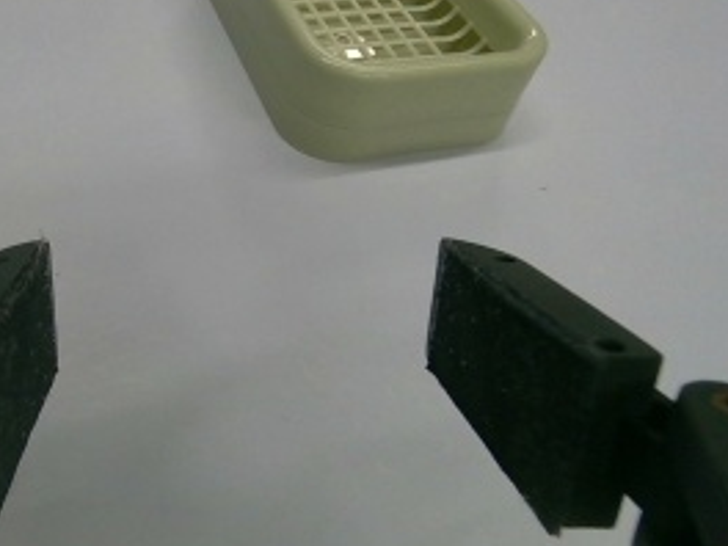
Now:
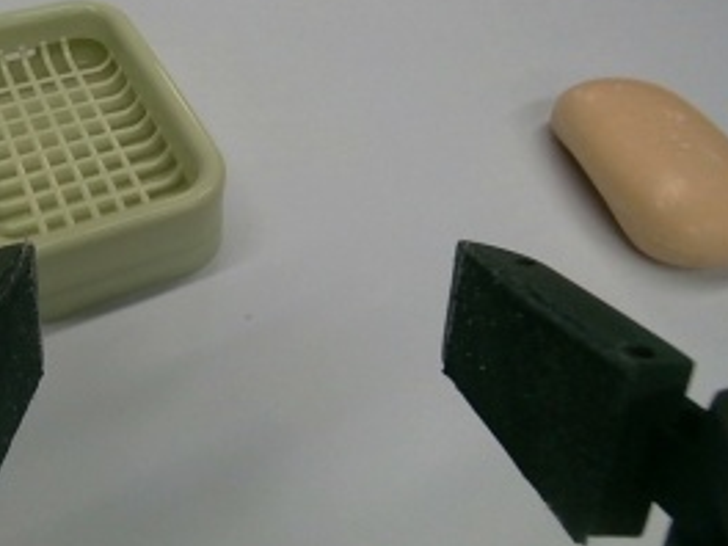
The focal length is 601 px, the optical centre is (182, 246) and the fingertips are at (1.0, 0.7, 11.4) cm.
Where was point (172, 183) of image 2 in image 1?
[471, 55]
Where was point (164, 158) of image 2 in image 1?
[462, 34]
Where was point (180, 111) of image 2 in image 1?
out of view
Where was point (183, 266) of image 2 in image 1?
[478, 133]
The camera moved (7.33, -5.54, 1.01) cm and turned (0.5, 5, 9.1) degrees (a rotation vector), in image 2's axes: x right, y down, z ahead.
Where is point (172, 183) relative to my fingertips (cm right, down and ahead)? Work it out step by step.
Match in image 1: (471, 55)
Lens distortion: small
Without the rotation = (471, 55) rotated by (-0.5, -5, -9.1) degrees = (377, 30)
Shift in x = 377 - 172 = 205 px
Pixels from centre = 377 - 182 = 195 px
Depth = (focal length * move right - pixels from centre * move ahead) / shift = (601 * 7.33 - 195 * 1.01) / 205 = (4405.33 - 196.95) / 205 = 4208.38 / 205 = 20.5 cm
Right of the camera = (x - centre x) * depth / focal length = (172 - 182) * 20.5 / 601 = -0.3 cm
Down from the camera = (y - centre y) * depth / focal length = (183 - 246) * 20.5 / 601 = -2.1 cm
Offset = (right, down, depth) - fingertips = (-0.3, -2.1, 20.5) - (1.0, 0.7, 11.4) = (-1.3, -2.8, 9.1) cm
Between the fingers? no
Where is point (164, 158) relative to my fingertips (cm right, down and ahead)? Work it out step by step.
Match in image 1: (462, 34)
Lens distortion: small
Without the rotation = (462, 34) rotated by (-0.5, -5, -9.1) degrees = (365, 11)
Shift in x = 365 - 164 = 201 px
Pixels from centre = 365 - 182 = 183 px
Depth = (focal length * move right - pixels from centre * move ahead) / shift = (601 * 7.33 - 183 * 1.01) / 201 = (4405.33 - 184.83) / 201 = 4220.5 / 201 = 21.0 cm
Right of the camera = (x - centre x) * depth / focal length = (164 - 182) * 21.0 / 601 = -0.6 cm
Down from the camera = (y - centre y) * depth / focal length = (158 - 246) * 21.0 / 601 = -3.1 cm
Offset = (right, down, depth) - fingertips = (-0.6, -3.1, 21.0) - (1.0, 0.7, 11.4) = (-1.6, -3.8, 9.6) cm
Between the fingers? no
